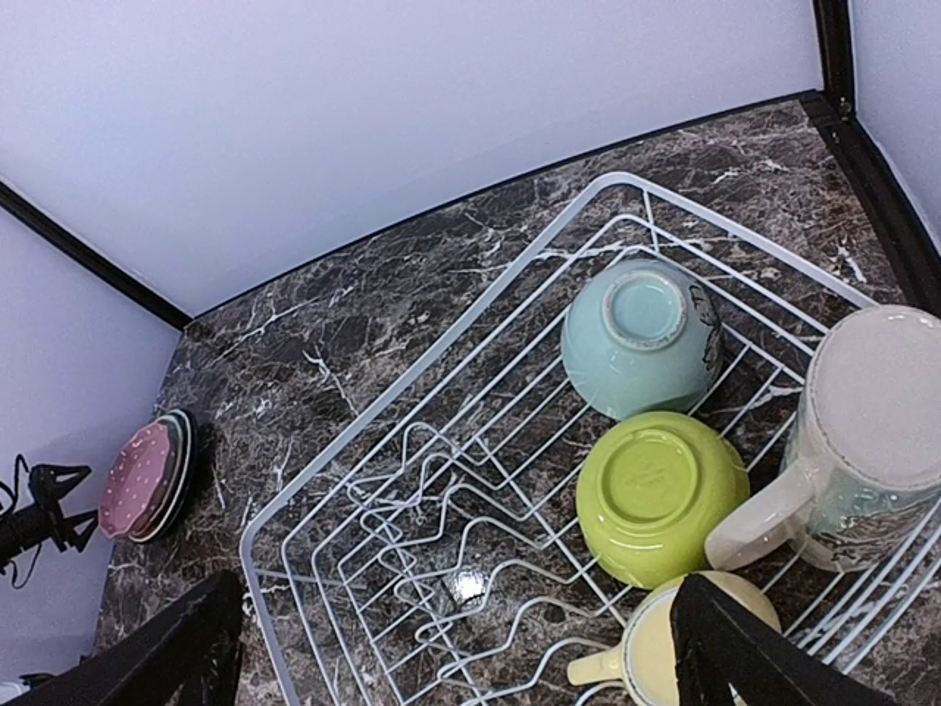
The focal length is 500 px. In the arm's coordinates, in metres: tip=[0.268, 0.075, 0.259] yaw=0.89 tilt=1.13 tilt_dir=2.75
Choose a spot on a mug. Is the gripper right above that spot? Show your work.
Mug: pixel (857, 484)
Going straight down, the gripper lands at: (663, 628)
Error right in the image ~ 0.104 m
Error up in the image ~ 0.027 m
Image right, in the arm's axes = (cos(yaw), sin(yaw)) = (cos(0.89), sin(0.89)) = (0.629, 0.777)
Image up, in the arm's axes = (-sin(yaw), cos(yaw)) = (-0.777, 0.629)
Move = error right * image right + error up * image up = 0.104 * (0.629, 0.777) + 0.027 * (-0.777, 0.629) = (0.044, 0.098) m
Target = tip + move = (0.268, 0.075) + (0.044, 0.098) = (0.312, 0.173) m
Length of the move = sqrt(0.044**2 + 0.098**2) = 0.107 m
Lined up (within 0.02 m)? 0.107 >= 0.02, so no
